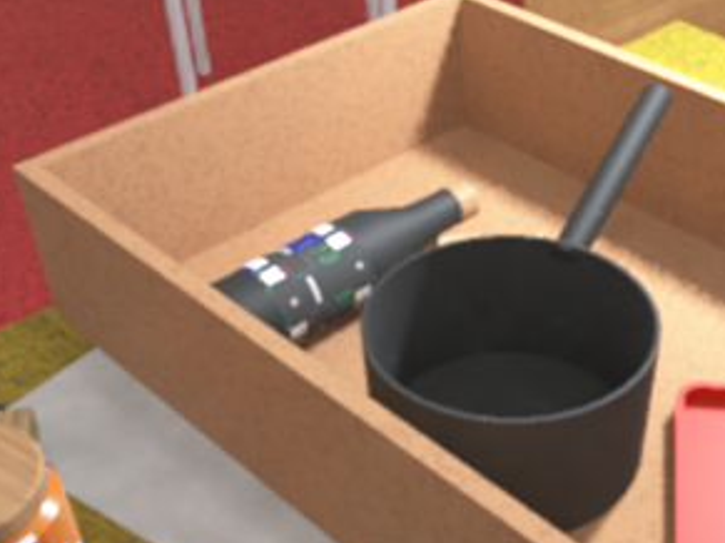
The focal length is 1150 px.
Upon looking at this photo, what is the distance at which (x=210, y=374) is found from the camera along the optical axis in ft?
2.214

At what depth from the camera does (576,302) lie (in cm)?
71.8

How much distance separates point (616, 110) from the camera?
873 millimetres

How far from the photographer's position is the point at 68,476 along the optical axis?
2.318ft

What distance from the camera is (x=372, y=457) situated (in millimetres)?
565

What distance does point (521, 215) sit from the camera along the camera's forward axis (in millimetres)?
901

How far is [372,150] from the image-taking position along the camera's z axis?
3.151 feet

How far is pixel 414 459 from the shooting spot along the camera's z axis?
532 millimetres

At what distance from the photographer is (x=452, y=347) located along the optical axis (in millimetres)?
752
